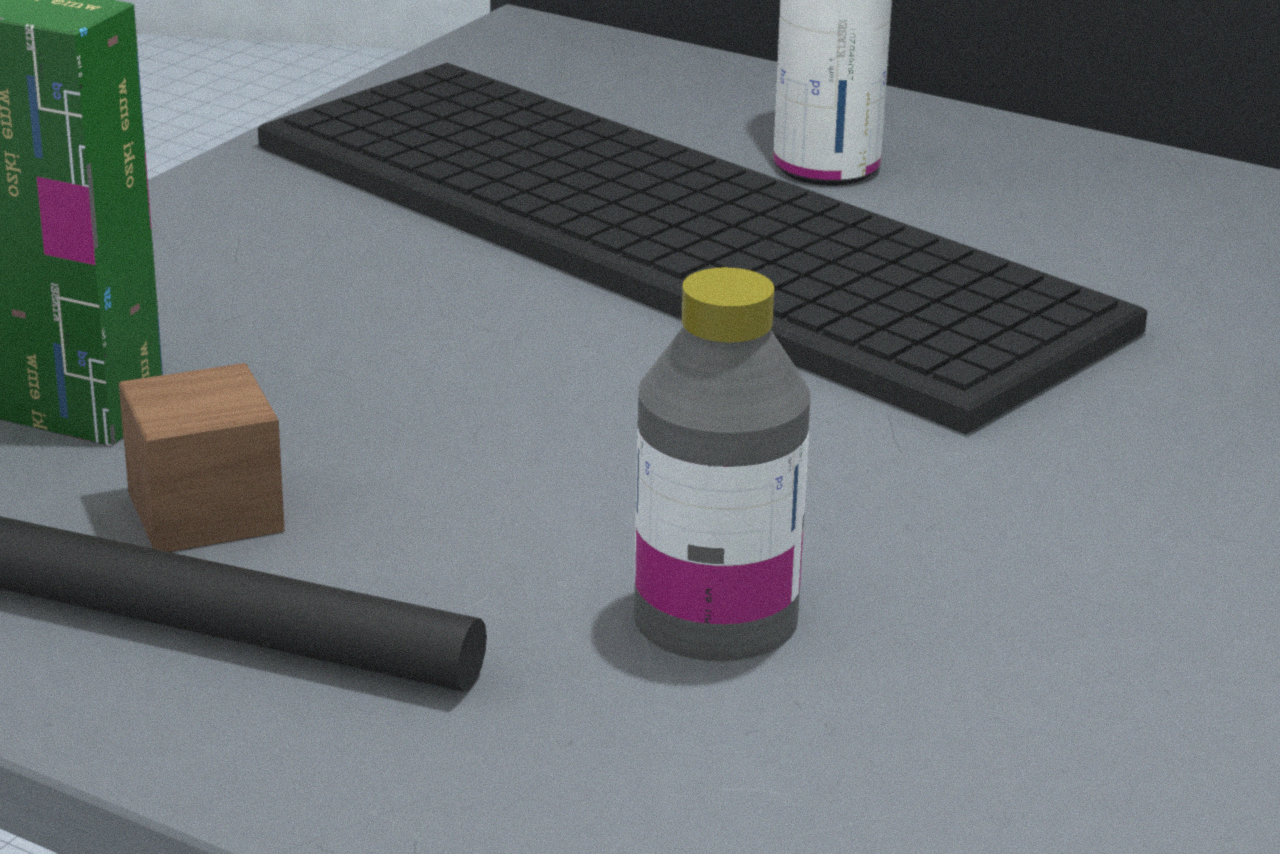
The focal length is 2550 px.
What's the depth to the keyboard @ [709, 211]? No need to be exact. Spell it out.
One thousand one hundred seventy-five millimetres
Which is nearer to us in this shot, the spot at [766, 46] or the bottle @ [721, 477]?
The bottle @ [721, 477]
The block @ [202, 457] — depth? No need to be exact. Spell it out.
Nine hundred fifteen millimetres
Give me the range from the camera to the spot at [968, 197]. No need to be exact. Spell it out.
One thousand two hundred thirty-six millimetres
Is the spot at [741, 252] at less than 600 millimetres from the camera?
No
